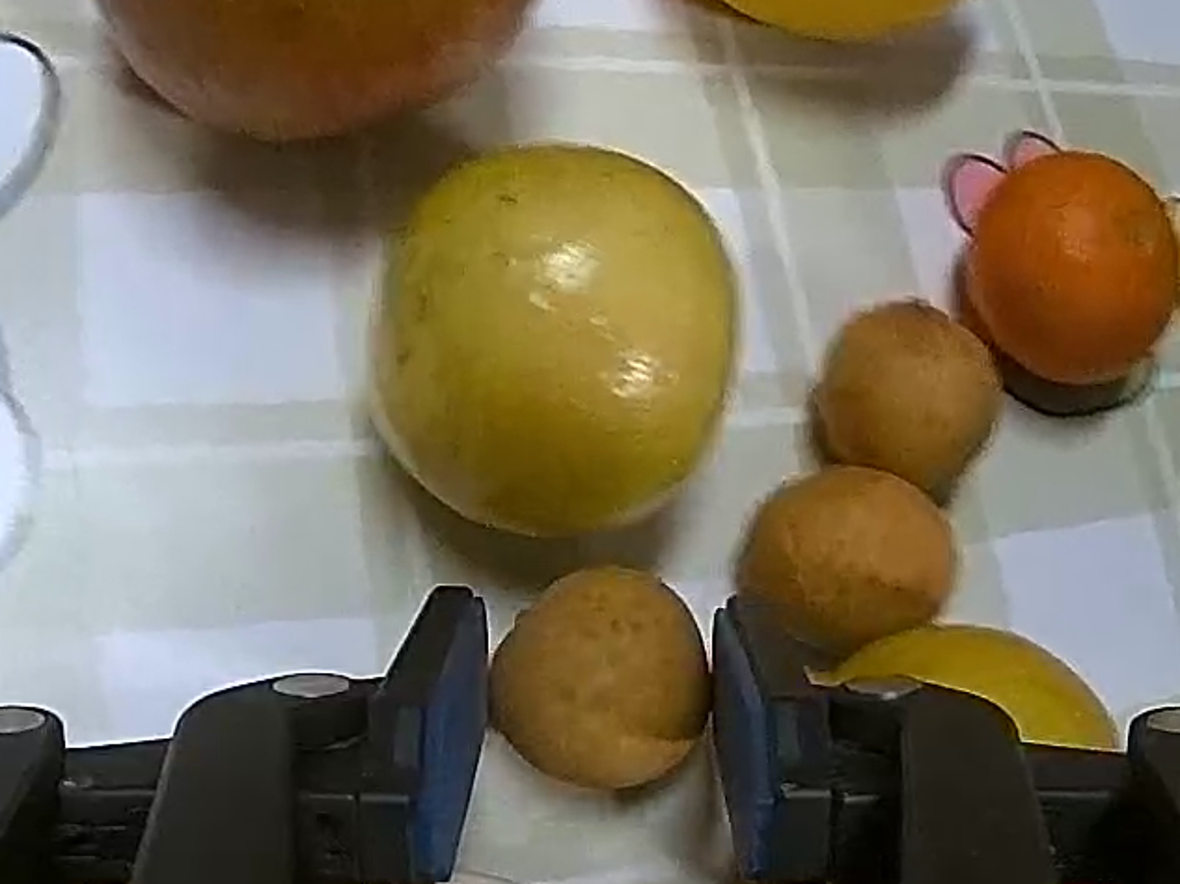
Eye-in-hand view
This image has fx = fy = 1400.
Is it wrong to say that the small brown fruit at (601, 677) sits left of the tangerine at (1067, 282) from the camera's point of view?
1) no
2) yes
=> 1
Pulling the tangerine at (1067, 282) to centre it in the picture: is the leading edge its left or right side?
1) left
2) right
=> 1
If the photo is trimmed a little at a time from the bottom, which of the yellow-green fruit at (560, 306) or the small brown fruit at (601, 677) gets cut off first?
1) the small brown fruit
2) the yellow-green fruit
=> 1
